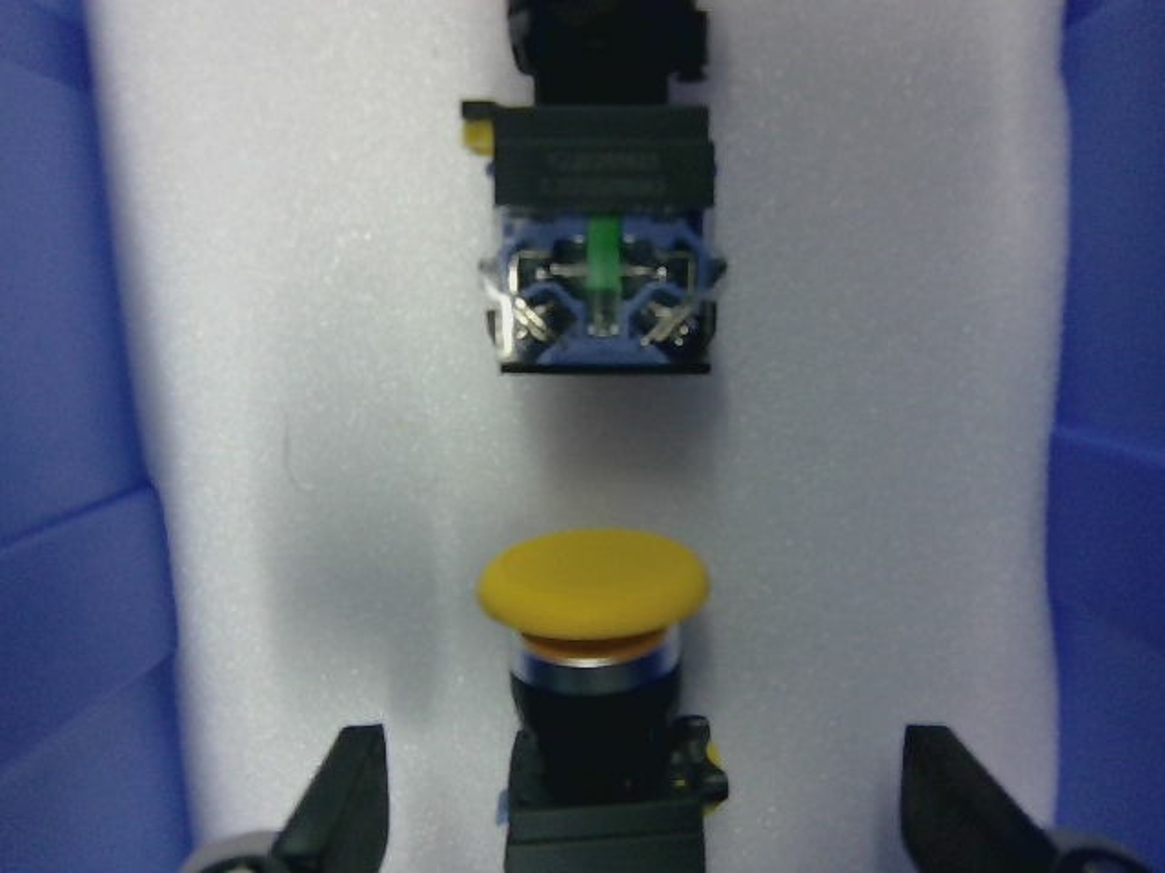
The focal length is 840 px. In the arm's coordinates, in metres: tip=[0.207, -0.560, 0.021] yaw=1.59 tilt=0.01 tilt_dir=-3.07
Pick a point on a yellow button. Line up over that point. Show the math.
Yellow button: pixel (572, 582)
Going straight down, the gripper lands at: (652, 742)
Gap right in the picture ≈ -0.014 m
Gap up in the picture ≈ 0.036 m
Picture right, in the arm's axes = (cos(yaw), sin(yaw)) = (cos(1.59), sin(1.59)) = (-0.019, 1.000)
Picture up, in the arm's axes = (-sin(yaw), cos(yaw)) = (-1.000, -0.019)
Move = gap right · picture right + gap up · picture up = -0.014 · (-0.019, 1.000) + 0.036 · (-1.000, -0.019) = (-0.036, -0.015) m
New position = tip + move = (0.207, -0.560) + (-0.036, -0.015) = (0.171, -0.575) m
Distance to move = √((-0.036)² + (-0.015)²) = 0.039 m
Lined up to begin with (within 0.02 m)? 0.039 ≥ 0.02, so no
